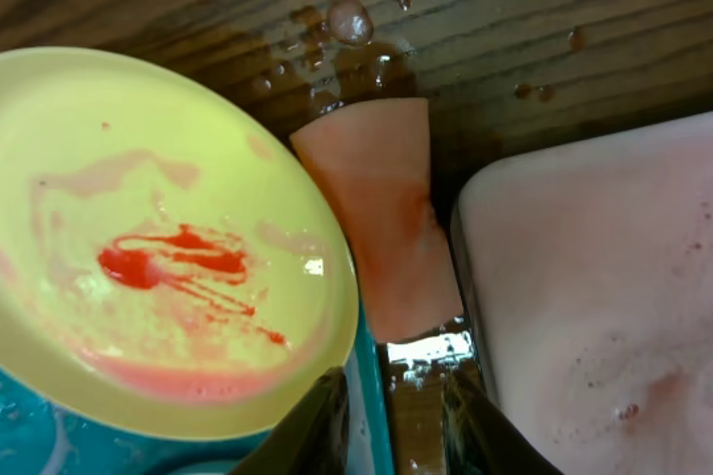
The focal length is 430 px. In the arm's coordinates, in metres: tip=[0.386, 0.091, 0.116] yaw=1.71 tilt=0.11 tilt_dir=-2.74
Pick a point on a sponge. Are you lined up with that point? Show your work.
Sponge: at (378, 211)
Where the gripper would land: (400, 258)
Error right in the picture ≈ -0.008 m
Error up in the picture ≈ 0.019 m
Picture right, in the arm's axes = (cos(yaw), sin(yaw)) = (cos(1.71), sin(1.71)) = (-0.139, 0.990)
Picture up, in the arm's axes = (-sin(yaw), cos(yaw)) = (-0.990, -0.139)
Move = error right × picture right + error up × picture up = -0.008 × (-0.139, 0.990) + 0.019 × (-0.990, -0.139) = (-0.018, -0.011) m
Goal = tip + move = (0.386, 0.091) + (-0.018, -0.011) = (0.368, 0.080) m
Length of the move = √((-0.018)² + (-0.011)²) = 0.021 m
Lined up (within 0.02 m)? 0.021 ≥ 0.02, so no
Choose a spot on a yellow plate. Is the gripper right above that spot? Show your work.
Yellow plate: at (147, 238)
Where the gripper would land: (400, 258)
Error right in the picture ≈ -0.112 m
Error up in the picture ≈ 0.003 m
Picture right, in the arm's axes = (cos(yaw), sin(yaw)) = (cos(1.71), sin(1.71)) = (-0.139, 0.990)
Picture up, in the arm's axes = (-sin(yaw), cos(yaw)) = (-0.990, -0.139)
Move = error right × picture right + error up × picture up = -0.112 × (-0.139, 0.990) + 0.003 × (-0.990, -0.139) = (0.013, -0.111) m
Goal = tip + move = (0.386, 0.091) + (0.013, -0.111) = (0.399, -0.020) m
Length of the move = √(0.013² + (-0.111)²) = 0.112 m
Lined up (within 0.02 m)? 0.112 ≥ 0.02, so no
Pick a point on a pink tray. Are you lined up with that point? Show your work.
Pink tray: at (635, 264)
Where the gripper would land: (400, 258)
Error right in the picture ≈ 0.107 m
Error up in the picture ≈ -0.011 m
Picture right, in the arm's axes = (cos(yaw), sin(yaw)) = (cos(1.71), sin(1.71)) = (-0.139, 0.990)
Picture up, in the arm's axes = (-sin(yaw), cos(yaw)) = (-0.990, -0.139)
Move = error right × picture right + error up × picture up = 0.107 × (-0.139, 0.990) + (-0.011) × (-0.990, -0.139) = (-0.004, 0.107) m
Goal = tip + move = (0.386, 0.091) + (-0.004, 0.107) = (0.382, 0.198) m
Length of the move = √((-0.004)² + 0.107²) = 0.107 m
Lined up (within 0.02 m)? 0.107 ≥ 0.02, so no
